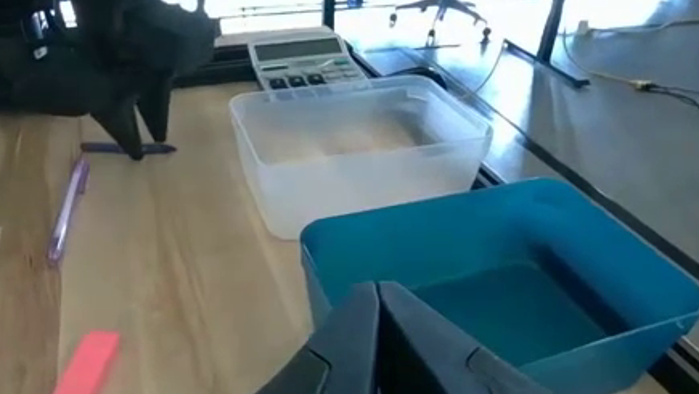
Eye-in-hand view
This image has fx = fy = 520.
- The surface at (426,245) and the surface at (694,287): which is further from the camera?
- The surface at (426,245)
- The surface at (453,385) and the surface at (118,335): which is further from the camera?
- The surface at (118,335)
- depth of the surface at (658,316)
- Approx. 28.5 centimetres
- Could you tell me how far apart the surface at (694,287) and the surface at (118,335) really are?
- Approx. 31.3 centimetres
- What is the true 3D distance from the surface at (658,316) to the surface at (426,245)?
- Approx. 13.2 centimetres
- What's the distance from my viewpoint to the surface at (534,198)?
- Approx. 34.9 centimetres
